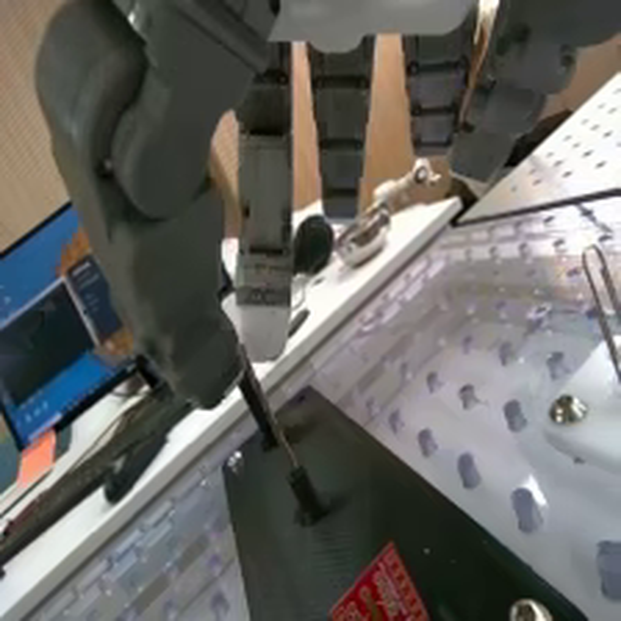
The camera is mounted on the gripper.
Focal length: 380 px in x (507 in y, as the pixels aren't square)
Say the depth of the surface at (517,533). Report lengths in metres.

0.106

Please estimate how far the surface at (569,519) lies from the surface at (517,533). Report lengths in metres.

0.013

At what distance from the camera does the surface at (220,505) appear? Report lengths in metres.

0.220

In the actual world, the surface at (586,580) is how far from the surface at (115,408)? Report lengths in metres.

1.229

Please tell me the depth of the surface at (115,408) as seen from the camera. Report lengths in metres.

1.115

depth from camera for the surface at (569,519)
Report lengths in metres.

0.100

